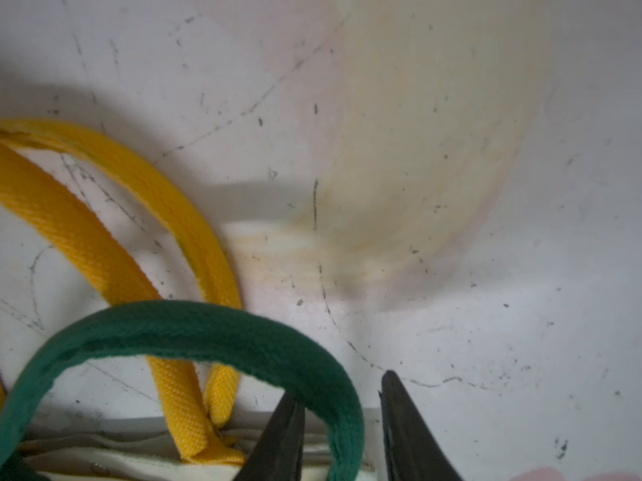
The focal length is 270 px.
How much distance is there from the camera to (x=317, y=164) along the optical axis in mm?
97

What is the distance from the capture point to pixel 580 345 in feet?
0.338

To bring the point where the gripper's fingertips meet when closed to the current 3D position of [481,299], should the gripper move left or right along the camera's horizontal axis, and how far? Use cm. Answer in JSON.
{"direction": "right", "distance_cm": 5.7}

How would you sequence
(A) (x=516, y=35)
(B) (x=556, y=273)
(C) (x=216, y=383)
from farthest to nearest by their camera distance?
(C) (x=216, y=383), (B) (x=556, y=273), (A) (x=516, y=35)

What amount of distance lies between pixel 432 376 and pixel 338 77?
4.80 inches

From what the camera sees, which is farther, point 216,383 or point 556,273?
point 216,383

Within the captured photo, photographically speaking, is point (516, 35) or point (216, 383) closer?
point (516, 35)

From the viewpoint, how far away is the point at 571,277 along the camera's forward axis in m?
0.094

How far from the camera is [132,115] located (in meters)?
0.103

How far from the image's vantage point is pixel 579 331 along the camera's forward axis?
0.331 ft

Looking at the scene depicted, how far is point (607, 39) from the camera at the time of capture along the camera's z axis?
6.9cm

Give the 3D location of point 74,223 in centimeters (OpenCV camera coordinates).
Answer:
(-8.4, -0.6, 9.8)

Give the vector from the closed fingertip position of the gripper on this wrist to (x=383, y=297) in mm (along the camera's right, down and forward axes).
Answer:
(19, -27, 16)

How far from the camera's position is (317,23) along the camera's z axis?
8.2 cm

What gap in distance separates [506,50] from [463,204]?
0.145 ft

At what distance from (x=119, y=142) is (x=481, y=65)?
5.08 inches

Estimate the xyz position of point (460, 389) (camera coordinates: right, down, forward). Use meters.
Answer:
(0.065, 0.064, 0.121)

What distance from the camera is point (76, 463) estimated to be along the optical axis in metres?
0.174

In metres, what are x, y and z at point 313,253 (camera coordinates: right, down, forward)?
(-0.003, 0.005, 0.110)

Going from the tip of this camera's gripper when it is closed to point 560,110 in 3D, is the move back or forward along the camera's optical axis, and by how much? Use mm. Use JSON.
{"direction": "back", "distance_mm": 18}

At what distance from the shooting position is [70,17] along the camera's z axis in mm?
94

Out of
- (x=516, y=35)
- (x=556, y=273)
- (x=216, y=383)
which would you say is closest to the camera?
(x=516, y=35)

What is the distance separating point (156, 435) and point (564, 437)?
0.721 ft

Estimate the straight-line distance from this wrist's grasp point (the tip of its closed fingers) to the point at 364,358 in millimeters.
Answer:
32

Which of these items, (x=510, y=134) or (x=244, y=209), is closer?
(x=510, y=134)

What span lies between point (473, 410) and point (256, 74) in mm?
161
